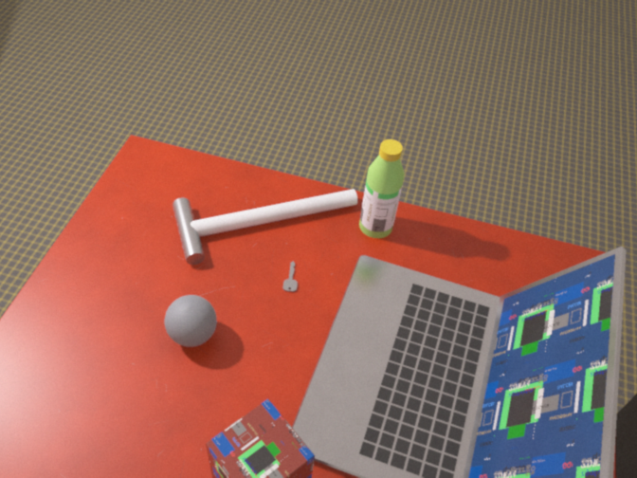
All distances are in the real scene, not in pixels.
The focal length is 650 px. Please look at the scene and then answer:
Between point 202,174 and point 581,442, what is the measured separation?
68.1 cm

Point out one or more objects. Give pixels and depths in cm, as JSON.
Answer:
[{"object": "key", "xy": [290, 281], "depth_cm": 92.9}, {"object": "bottle", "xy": [382, 191], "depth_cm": 91.3}, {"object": "ball", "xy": [191, 321], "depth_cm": 81.1}, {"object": "hammer", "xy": [247, 218], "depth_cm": 97.3}]

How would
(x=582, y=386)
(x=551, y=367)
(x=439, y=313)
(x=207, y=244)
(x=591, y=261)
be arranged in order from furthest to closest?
(x=207, y=244) → (x=439, y=313) → (x=591, y=261) → (x=551, y=367) → (x=582, y=386)

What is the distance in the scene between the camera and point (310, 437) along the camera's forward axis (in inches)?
30.59

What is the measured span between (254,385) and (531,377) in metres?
0.338

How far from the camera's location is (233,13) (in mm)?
2693

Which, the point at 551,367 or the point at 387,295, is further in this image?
the point at 387,295

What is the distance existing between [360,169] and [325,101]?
1.190 ft

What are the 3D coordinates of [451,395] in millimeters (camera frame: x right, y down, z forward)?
(168, 198, 822)

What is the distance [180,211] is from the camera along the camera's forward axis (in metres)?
0.970

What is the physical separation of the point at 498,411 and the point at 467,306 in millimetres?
171

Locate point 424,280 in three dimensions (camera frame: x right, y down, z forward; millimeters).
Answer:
(151, 59, 934)

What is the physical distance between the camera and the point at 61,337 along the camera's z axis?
33.67 inches

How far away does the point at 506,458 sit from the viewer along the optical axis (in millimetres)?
719

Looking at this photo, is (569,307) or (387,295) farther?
(387,295)

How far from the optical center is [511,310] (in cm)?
88.0

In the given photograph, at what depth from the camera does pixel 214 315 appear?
0.838 m

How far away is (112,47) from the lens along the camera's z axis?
8.200 ft
